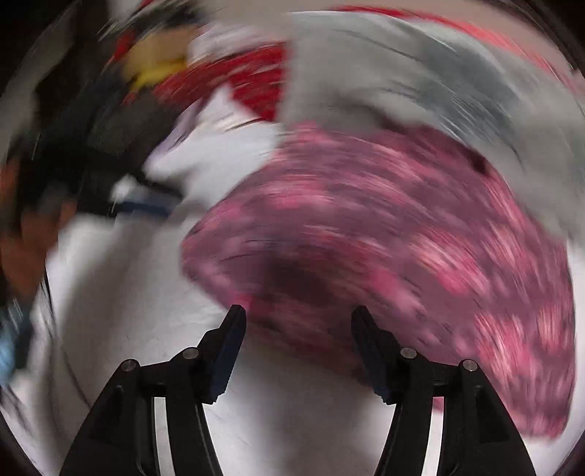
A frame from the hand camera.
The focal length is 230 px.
### I'd like the distance from the camera to pixel (347,302). Give it in millimetres. Number only.
136

### Depth of pixel (455,218) from the viewer (millimetres)? Number only.
173

### Determine whether pixel (240,159) is located at a distance greater than 130mm from the camera. Answer yes or no.
Yes

